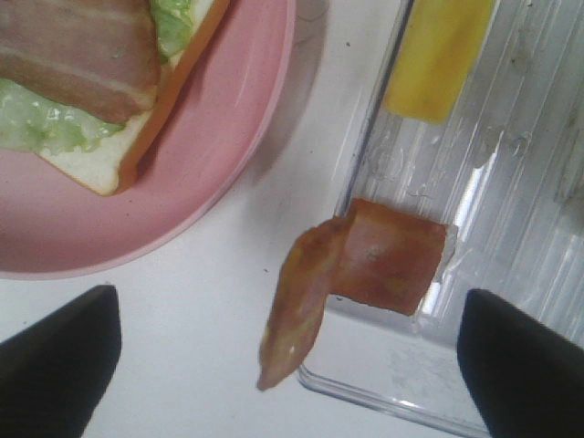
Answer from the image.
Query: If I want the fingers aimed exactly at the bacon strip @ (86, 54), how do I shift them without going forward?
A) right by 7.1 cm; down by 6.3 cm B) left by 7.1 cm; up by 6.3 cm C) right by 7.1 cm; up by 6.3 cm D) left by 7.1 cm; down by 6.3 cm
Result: B)
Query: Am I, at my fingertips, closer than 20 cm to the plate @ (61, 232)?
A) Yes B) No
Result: A)
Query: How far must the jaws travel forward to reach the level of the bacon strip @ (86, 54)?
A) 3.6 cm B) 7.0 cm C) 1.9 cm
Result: B)
